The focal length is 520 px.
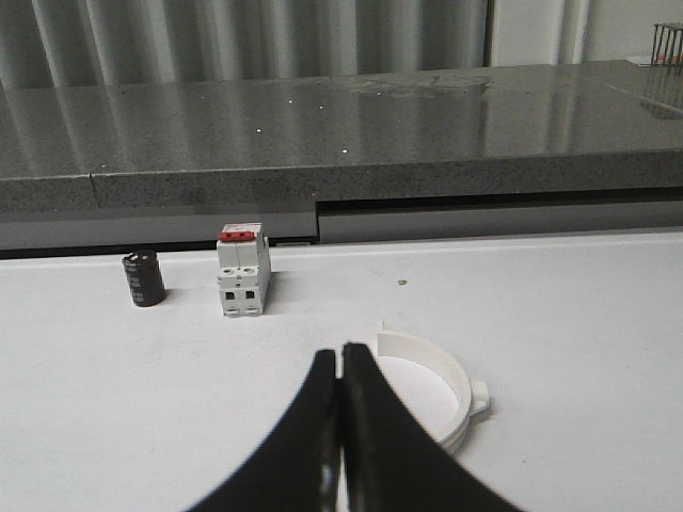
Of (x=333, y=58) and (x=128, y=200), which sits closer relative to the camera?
(x=128, y=200)

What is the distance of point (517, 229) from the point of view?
59.5 cm

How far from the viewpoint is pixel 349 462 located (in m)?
0.10

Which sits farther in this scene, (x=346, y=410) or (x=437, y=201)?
(x=437, y=201)

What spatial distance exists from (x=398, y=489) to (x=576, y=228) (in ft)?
1.94

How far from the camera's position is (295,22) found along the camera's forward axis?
3.436ft

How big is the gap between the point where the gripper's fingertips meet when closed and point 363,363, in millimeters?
16

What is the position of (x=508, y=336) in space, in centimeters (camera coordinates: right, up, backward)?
(13.9, -7.6, -43.1)

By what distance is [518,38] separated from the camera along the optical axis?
1.05m

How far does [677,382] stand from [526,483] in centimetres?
15.3

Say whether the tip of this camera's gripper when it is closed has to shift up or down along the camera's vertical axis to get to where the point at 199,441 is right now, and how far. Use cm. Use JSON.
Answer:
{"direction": "down", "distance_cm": 9.8}

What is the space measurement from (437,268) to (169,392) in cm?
28.2

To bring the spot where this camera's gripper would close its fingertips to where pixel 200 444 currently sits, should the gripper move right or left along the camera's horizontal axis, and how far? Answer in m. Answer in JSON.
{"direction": "left", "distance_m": 0.093}

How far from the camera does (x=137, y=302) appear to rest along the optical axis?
49.5 centimetres

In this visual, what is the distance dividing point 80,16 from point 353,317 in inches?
37.39

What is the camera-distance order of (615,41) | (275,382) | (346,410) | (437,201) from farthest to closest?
1. (615,41)
2. (437,201)
3. (275,382)
4. (346,410)

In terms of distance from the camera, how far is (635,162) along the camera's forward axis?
1.767 feet

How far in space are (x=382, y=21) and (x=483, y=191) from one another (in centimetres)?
64.3

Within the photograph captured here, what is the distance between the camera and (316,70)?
110.6 cm

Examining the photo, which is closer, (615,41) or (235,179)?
(235,179)

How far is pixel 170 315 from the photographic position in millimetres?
483

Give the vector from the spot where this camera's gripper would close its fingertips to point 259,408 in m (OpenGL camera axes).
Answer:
(-0.058, -0.084, -0.254)

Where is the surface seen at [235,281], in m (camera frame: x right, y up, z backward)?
(-0.089, -0.033, -0.457)

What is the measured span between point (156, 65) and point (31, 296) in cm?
70.7

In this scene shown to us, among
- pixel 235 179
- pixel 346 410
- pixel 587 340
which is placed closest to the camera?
pixel 346 410

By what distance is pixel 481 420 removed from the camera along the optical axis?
35.0cm

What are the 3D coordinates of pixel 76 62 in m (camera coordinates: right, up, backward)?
(-0.539, 0.374, -1.093)
